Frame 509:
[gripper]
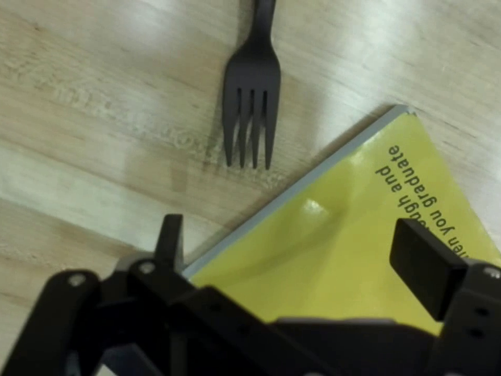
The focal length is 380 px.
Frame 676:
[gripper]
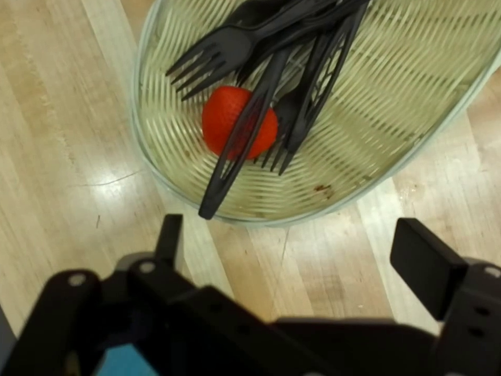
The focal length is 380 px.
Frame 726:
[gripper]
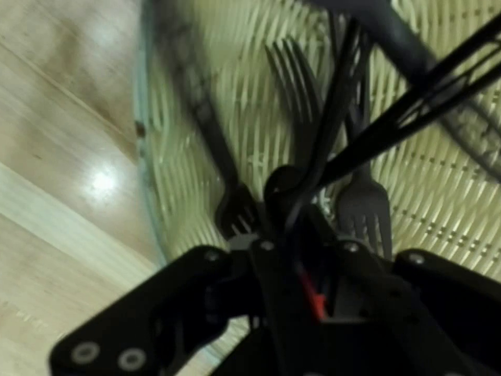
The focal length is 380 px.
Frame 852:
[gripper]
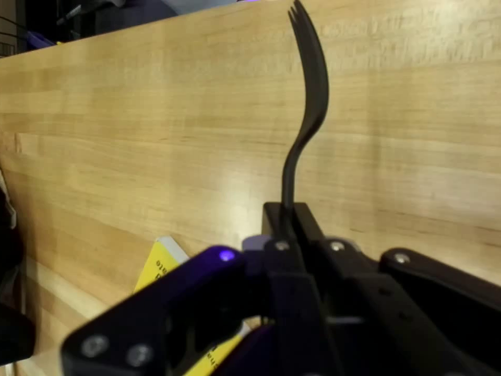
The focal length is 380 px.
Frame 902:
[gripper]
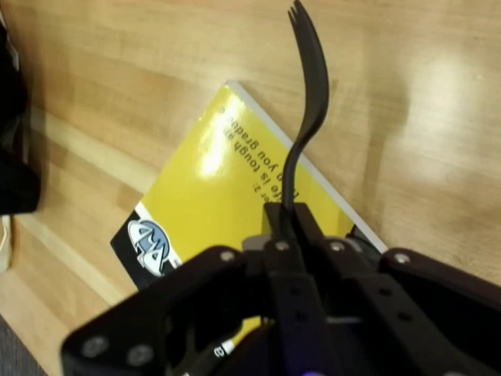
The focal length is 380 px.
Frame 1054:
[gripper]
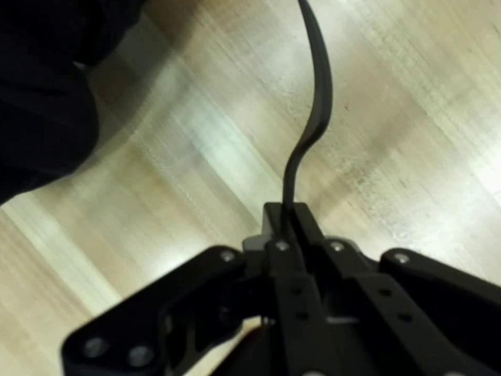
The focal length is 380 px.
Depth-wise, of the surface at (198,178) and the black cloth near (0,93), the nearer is the black cloth near (0,93).
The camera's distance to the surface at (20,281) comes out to 26 centimeters.
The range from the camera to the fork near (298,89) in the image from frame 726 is 19 centimeters.
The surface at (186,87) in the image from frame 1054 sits 21 centimeters from the camera.
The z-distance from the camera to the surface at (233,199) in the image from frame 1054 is 22 centimeters.
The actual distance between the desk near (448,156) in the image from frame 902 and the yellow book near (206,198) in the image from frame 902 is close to 15 centimeters.
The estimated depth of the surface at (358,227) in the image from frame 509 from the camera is 19 centimeters.
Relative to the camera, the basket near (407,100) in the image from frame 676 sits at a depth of 22 centimeters.
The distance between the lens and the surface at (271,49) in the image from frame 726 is 18 centimeters.
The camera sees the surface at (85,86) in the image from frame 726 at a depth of 18 centimeters.
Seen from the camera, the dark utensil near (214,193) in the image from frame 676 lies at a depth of 20 centimeters.
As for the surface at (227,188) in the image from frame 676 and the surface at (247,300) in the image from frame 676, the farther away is the surface at (247,300) in the image from frame 676.
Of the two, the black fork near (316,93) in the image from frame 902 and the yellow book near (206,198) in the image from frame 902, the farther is the yellow book.
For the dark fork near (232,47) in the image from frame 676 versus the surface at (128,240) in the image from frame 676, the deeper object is the surface at (128,240) in the image from frame 676.
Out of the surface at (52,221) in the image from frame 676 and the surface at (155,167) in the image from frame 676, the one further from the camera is the surface at (52,221) in the image from frame 676.
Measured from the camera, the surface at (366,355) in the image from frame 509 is 9 centimeters away.
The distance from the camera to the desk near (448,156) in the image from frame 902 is 20 centimeters.
